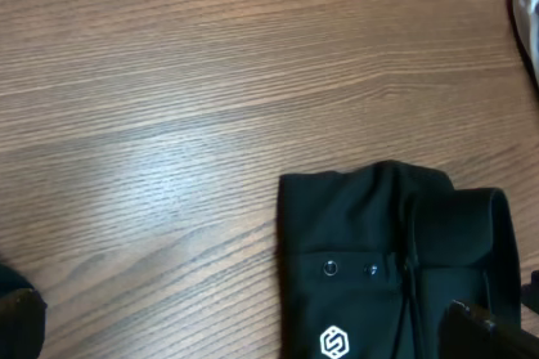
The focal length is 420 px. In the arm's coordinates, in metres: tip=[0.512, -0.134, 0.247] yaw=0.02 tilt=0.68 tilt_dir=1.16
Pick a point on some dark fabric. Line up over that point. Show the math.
Dark fabric: pixel (385, 218)
Where the gripper would land: (141, 252)
Gap right in the image ≈ 0.200 m
Gap up in the image ≈ 0.031 m
Image right, in the arm's axes = (cos(yaw), sin(yaw)) = (cos(0.02), sin(0.02)) = (1.000, 0.020)
Image up, in the arm's axes = (-sin(yaw), cos(yaw)) = (-0.020, 1.000)
Move = gap right · image right + gap up · image up = 0.200 · (1.000, 0.020) + 0.031 · (-0.020, 1.000) = (0.199, 0.035) m
Target = tip + move = (0.512, -0.134) + (0.199, 0.035) = (0.711, -0.099) m
Length of the move = √(0.199² + 0.035²) = 0.202 m
Lined up before the move (within 0.02 m)? 0.202 ≥ 0.02, so no
